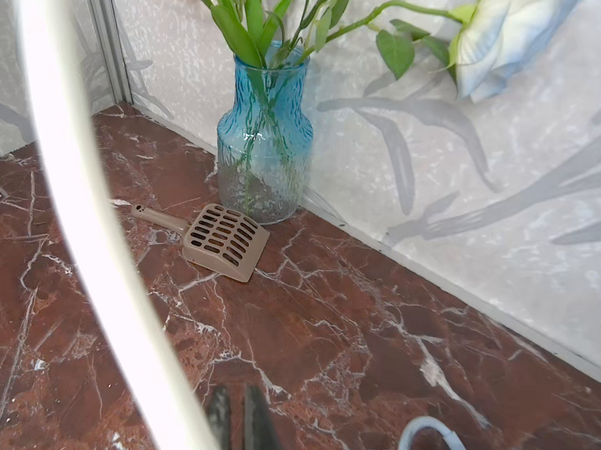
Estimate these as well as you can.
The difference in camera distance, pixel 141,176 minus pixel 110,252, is 0.415 m.
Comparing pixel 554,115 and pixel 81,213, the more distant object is pixel 554,115.
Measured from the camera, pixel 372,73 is 0.379 m away.
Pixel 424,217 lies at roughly 0.441 m from the camera.
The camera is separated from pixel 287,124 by 0.374 m.
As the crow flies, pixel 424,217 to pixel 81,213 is 0.427 m.
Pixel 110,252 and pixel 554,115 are 0.378 m apart.
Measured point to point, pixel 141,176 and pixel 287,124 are 0.262 m apart.
